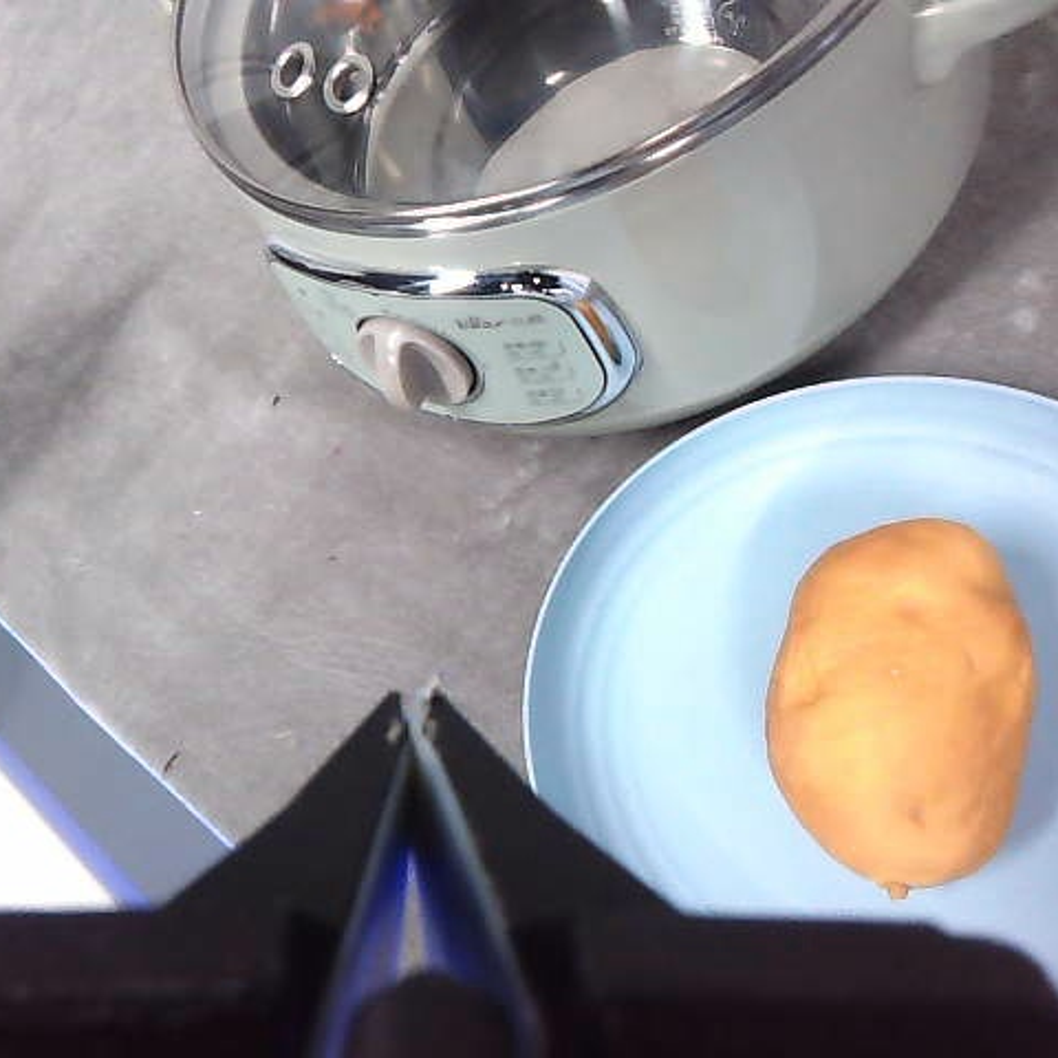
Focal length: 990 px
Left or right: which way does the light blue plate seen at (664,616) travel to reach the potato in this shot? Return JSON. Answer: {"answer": "right"}
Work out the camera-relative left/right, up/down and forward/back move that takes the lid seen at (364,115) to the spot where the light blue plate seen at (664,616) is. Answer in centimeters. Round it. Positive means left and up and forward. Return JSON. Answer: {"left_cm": -10, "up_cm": -19, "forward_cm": -6}
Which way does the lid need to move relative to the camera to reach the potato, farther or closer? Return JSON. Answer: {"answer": "closer"}
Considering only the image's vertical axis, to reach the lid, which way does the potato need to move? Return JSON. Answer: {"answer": "up"}
